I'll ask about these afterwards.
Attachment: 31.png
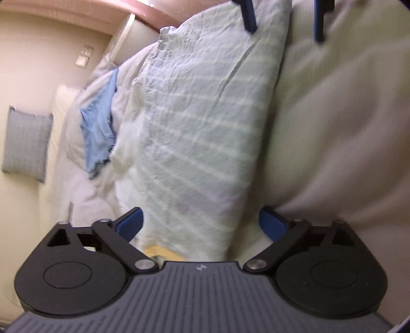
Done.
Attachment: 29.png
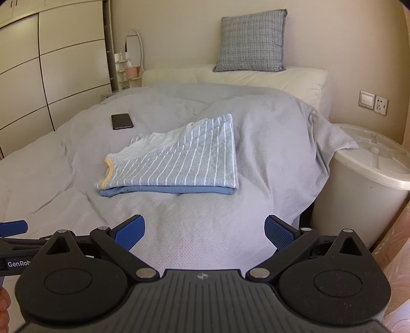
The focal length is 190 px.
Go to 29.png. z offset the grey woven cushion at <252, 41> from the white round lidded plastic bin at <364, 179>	362 mm
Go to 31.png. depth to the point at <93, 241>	80 mm
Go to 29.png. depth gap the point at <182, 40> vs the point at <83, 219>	884 mm
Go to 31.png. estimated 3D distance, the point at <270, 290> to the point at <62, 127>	1183 mm
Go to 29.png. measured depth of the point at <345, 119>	752 mm
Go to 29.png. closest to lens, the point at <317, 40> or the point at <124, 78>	The point at <317, 40>
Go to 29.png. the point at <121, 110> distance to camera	759 mm
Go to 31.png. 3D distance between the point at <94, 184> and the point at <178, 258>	369 mm
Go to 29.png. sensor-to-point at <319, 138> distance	545 mm
